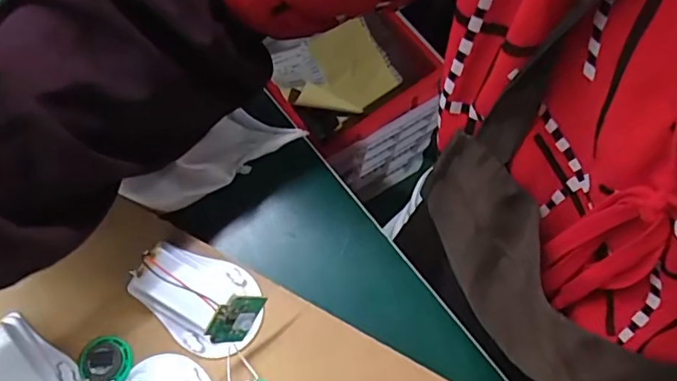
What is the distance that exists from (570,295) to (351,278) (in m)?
0.133

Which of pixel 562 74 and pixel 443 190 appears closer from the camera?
pixel 562 74

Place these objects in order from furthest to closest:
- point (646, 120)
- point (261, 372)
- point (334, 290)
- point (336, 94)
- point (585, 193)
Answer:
point (336, 94)
point (334, 290)
point (261, 372)
point (585, 193)
point (646, 120)

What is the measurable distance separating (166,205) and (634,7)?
10.84 inches

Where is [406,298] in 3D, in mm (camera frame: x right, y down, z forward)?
(43, 68, 335)

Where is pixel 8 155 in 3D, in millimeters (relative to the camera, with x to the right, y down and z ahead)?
(-135, -14, 212)

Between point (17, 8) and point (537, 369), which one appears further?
point (537, 369)

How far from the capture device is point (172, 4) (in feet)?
0.814

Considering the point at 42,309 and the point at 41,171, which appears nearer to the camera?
the point at 41,171

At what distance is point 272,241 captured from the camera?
350 mm

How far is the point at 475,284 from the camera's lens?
0.978 ft

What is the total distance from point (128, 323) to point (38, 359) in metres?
0.049

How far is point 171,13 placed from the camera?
249mm

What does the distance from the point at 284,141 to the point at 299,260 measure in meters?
0.079

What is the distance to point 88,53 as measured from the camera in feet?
0.772

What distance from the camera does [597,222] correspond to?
0.767ft

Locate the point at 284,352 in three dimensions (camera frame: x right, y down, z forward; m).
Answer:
(-0.032, 0.094, 0.305)

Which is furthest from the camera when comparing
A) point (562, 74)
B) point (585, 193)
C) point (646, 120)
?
point (585, 193)

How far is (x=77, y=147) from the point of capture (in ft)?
0.771

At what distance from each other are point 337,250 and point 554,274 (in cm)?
13.8

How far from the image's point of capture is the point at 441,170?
0.971 feet

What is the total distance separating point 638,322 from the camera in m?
0.240

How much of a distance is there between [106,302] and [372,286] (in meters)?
0.163
